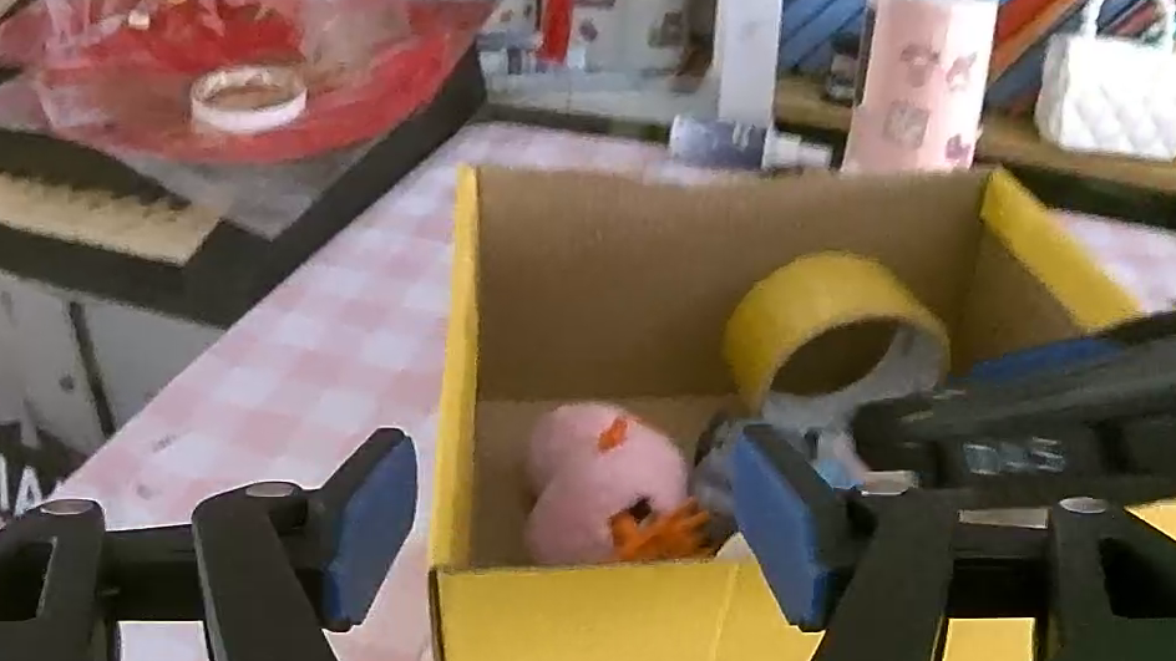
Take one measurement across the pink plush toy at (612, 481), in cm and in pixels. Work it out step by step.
Actual span ≈ 5.6 cm
Endpoints: (533, 488), (688, 475)
Apparent span = √((688 − 533)² + (488 − 475)²) = 156 px
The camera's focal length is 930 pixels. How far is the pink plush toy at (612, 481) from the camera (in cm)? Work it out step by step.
Depth = focal length × actual span / apparent span = 930 × 5.6 / 156 = 33.4 cm
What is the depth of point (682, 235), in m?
0.387
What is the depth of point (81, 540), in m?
0.081
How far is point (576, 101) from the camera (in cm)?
79.5
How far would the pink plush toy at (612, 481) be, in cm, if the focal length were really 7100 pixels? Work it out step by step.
Depth = focal length × actual span / apparent span = 7100 × 5.6 / 156 = 254.9 cm
